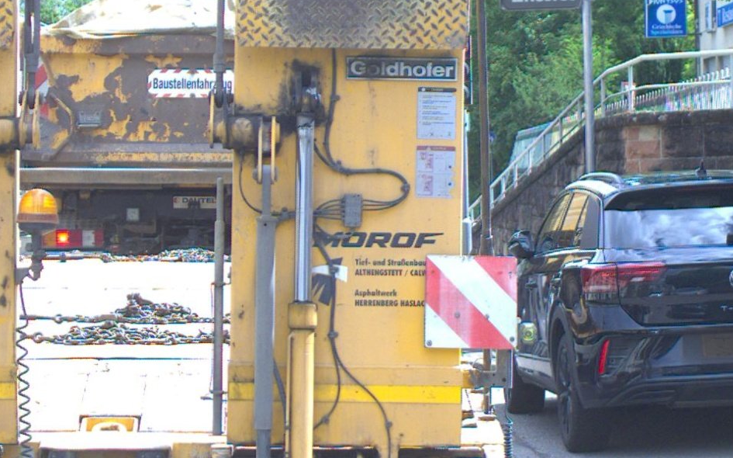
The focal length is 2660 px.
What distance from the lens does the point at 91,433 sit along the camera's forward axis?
8.57m

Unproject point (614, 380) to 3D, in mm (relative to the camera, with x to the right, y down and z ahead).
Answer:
(1340, 815, 14455)

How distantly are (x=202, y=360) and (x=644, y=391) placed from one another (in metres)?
4.71

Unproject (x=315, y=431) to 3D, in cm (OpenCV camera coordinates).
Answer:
(-16, 62, 818)

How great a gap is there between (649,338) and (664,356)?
7.4 inches

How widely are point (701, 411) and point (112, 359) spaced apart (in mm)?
5215

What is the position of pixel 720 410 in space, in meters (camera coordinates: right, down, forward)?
(1.93, 0.98, 14.63)

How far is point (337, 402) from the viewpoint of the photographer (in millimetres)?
8309

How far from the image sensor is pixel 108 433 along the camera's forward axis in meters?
8.66

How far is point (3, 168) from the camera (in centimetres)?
811

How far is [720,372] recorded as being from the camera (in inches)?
567

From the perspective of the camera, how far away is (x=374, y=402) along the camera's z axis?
326 inches

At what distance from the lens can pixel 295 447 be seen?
325 inches

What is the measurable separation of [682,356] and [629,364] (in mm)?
292

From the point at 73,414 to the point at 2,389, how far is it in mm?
621

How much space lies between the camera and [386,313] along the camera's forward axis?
857cm

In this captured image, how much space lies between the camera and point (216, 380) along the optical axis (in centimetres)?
935
